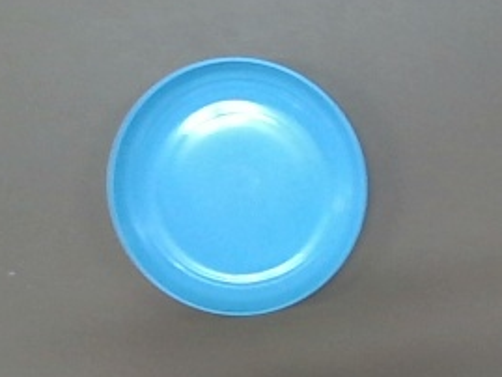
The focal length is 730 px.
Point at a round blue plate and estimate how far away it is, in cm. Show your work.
Position in the image: (237, 185)
Opposite edges: (107, 187), (366, 187)
Span in the image = 366 - 107 = 259 px
Actual span ≈ 19.9 cm
Depth = focal length × actual span / span in the image = 730 × 19.9 / 259 = 56.1 cm
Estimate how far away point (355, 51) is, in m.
0.556
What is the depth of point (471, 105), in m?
0.564
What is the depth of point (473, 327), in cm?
60.1
